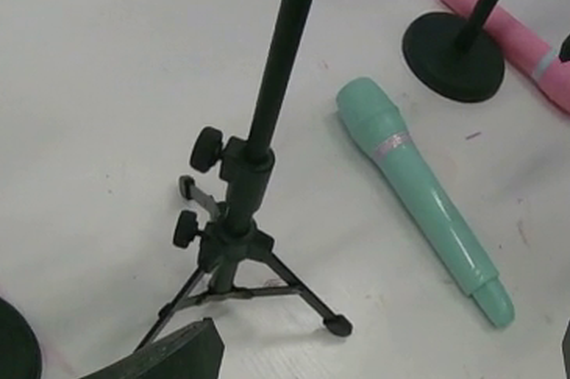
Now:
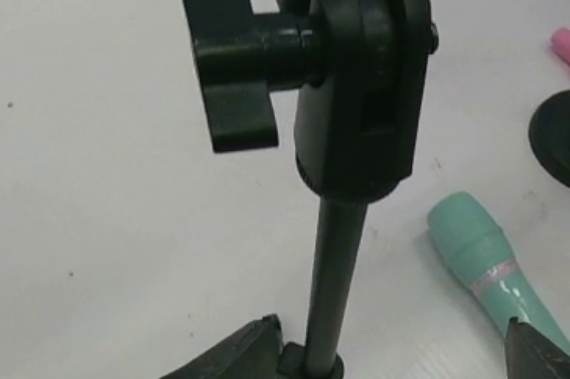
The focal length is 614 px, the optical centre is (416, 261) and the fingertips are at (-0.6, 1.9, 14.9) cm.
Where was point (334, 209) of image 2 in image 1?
out of view
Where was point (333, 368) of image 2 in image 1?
[267, 156]
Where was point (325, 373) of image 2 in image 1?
[262, 157]
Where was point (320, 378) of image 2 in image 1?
[258, 160]
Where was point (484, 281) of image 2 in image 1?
[383, 148]
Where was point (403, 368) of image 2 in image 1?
[307, 219]
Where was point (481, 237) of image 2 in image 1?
[381, 113]
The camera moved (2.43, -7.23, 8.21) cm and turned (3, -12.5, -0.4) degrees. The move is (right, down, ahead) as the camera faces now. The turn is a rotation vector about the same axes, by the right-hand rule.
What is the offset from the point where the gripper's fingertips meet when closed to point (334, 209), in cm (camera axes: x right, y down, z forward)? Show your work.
Match in image 1: out of view, so can't triangulate
Depth ~ 13.1 cm
Right of the camera = (x - centre x) * depth / focal length = (334 - 416) * 13.1 / 614 = -1.7 cm
Down from the camera = (y - centre y) * depth / focal length = (209 - 261) * 13.1 / 614 = -1.1 cm
Offset = (right, down, depth) - fingertips = (-1.7, -1.1, 13.1) - (-0.6, 1.9, 14.9) = (-1.1, -3.0, -1.8) cm
Between the fingers? no
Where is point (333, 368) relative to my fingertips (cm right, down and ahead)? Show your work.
Match in image 1: (267, 156)
Lens distortion: small
Corrected for the turn = (267, 156) rotated by (-3, 12.5, 0.4) degrees = (405, 191)
Disparity in y = 191 - 368 = -177 px
Pixels from centre = 191 - 261 = -70 px
Depth = (focal length * move down - pixels from centre * move ahead) / disparity = (614 * (-7.23) - (-70) * 8.21) / (-177) = (-4439.22 - (-574.7)) / (-177) = -3864.52 / (-177) = 21.8 cm
Right of the camera = (x - centre x) * depth / focal length = (333 - 416) * 21.8 / 614 = -2.9 cm
Down from the camera = (y - centre y) * depth / focal length = (368 - 261) * 21.8 / 614 = 3.8 cm
Offset = (right, down, depth) - fingertips = (-2.9, 3.8, 21.8) - (-0.6, 1.9, 14.9) = (-2.3, 1.9, 6.9) cm
Between the fingers? no
